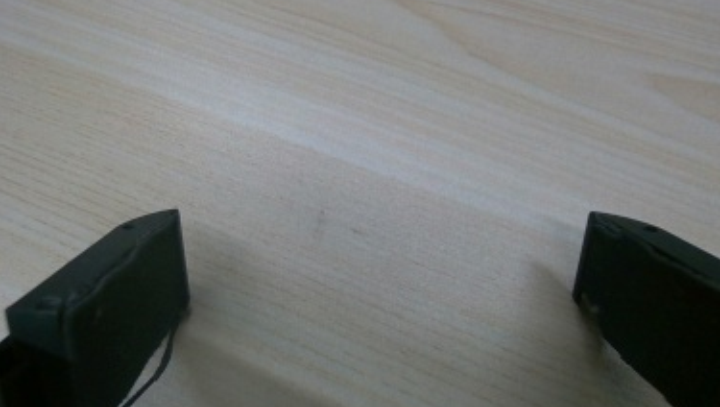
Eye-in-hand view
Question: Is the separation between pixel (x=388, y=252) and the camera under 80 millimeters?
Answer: no

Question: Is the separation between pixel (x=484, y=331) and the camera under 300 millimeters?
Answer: yes

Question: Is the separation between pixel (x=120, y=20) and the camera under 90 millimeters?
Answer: no

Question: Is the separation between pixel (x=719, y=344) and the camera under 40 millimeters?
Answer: no

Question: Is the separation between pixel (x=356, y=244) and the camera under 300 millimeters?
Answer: yes

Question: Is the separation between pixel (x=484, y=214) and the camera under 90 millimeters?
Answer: no

